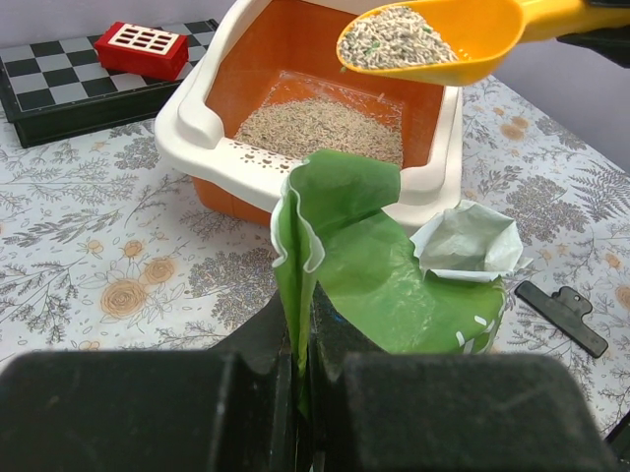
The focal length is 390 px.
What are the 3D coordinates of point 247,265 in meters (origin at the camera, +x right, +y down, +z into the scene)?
(-0.062, 0.027, 0.400)

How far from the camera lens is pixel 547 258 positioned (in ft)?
1.54

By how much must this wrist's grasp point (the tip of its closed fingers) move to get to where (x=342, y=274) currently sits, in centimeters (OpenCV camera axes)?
(1.6, -0.3, 1.4)

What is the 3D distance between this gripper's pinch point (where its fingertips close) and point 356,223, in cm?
3.9

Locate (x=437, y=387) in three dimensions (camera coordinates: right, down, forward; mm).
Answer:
(11, 12, 32)

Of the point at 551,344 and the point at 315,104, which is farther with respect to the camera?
the point at 315,104

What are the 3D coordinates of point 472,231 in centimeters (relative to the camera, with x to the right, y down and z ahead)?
(10.1, -0.5, 23.6)

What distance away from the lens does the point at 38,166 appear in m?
0.44

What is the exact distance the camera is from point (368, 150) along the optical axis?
507mm

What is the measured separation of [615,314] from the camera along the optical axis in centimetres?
43.5

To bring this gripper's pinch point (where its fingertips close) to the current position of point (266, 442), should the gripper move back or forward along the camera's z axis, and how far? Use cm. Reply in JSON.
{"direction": "back", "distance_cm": 9.3}

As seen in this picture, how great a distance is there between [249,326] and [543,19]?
284 mm

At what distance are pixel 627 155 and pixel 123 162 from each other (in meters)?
0.78

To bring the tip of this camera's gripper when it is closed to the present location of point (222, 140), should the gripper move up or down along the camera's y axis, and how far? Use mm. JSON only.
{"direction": "up", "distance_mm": 107}

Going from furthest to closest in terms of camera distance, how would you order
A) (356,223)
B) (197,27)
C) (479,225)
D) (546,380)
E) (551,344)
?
1. (197,27)
2. (551,344)
3. (479,225)
4. (356,223)
5. (546,380)

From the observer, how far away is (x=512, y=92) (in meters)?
0.70

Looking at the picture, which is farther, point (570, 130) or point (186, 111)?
point (570, 130)

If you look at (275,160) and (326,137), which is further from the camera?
(326,137)

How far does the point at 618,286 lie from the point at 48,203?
0.66 m

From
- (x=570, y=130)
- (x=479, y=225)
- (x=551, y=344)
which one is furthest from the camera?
(x=570, y=130)

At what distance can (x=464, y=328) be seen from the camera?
174 millimetres

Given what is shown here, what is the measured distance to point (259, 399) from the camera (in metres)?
0.05

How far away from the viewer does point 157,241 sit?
0.40 metres

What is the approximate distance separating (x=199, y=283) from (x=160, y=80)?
29.5 cm

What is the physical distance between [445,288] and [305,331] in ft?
0.38

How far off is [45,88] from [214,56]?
0.813 ft

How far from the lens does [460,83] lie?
256 mm
